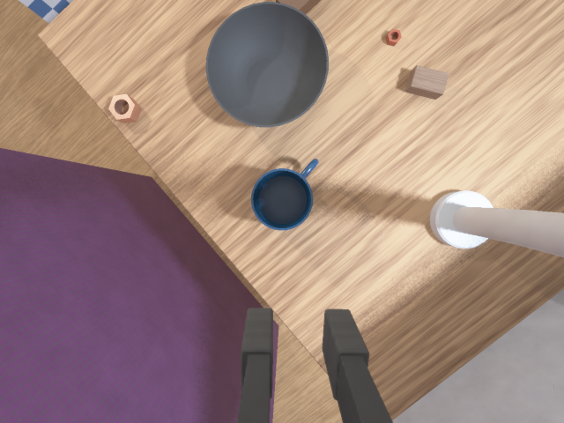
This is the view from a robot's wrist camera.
The nut at (119, 106) lies at roughly 0.433 m from the camera.
The camera is separated from the mug at (283, 197) by 0.439 m.
Of the bowl at (267, 64) and the surface at (154, 369), the one with the larger depth is the surface at (154, 369).
The estimated depth of the block at (426, 82) from the camera is 0.411 m.
Measured in 3D, the distance from the block at (426, 82) to the nut at (119, 106) is 0.492 m.
Relative to the camera, the surface at (185, 81) sits at a depth of 0.439 m.
Along the camera's viewing axis, the surface at (182, 404) is 0.503 m out.
Seen from the camera, the surface at (461, 211) lies at a depth of 0.406 m.
